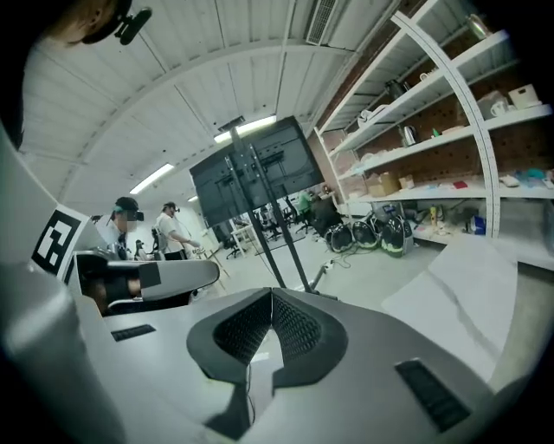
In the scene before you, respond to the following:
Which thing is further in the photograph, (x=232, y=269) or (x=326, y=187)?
(x=326, y=187)

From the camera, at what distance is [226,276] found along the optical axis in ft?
8.487

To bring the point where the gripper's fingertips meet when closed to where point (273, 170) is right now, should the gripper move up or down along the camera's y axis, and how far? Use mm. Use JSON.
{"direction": "up", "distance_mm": 495}

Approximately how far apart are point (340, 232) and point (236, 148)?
1.537 metres

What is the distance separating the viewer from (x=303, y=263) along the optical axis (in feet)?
6.333

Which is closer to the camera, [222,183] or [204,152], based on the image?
[222,183]

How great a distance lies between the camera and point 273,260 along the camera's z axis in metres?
1.085

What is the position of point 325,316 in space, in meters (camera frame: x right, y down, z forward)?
(0.027, 0.051, 0.060)

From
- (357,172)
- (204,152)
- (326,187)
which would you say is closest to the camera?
(357,172)

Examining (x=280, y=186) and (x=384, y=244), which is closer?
(x=280, y=186)

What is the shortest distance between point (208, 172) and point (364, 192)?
223.4 centimetres

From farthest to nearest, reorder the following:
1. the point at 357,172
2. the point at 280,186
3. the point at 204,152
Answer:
the point at 204,152
the point at 357,172
the point at 280,186

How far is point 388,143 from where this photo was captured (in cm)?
140.7

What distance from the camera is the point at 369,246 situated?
1.417 m

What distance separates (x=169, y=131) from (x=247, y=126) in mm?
1376

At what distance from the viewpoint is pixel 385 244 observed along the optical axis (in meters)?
1.185

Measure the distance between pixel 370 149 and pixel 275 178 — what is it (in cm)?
194.1

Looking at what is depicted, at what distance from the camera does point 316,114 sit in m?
2.510

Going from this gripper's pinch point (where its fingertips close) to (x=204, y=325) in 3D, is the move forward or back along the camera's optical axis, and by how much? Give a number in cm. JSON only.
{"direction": "back", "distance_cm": 5.5}

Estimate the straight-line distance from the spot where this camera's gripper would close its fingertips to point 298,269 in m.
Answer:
1.061

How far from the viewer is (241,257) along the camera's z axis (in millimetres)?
3560

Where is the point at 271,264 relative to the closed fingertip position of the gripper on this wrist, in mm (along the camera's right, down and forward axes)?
(-22, 302, 981)

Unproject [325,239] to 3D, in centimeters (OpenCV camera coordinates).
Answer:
(77.2, 26.5, 190.1)

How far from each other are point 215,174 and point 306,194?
8.566 ft

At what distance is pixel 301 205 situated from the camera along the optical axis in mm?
3331

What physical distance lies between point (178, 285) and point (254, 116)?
318.0cm

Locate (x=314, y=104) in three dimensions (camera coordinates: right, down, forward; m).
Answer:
(0.947, -2.793, 2.437)
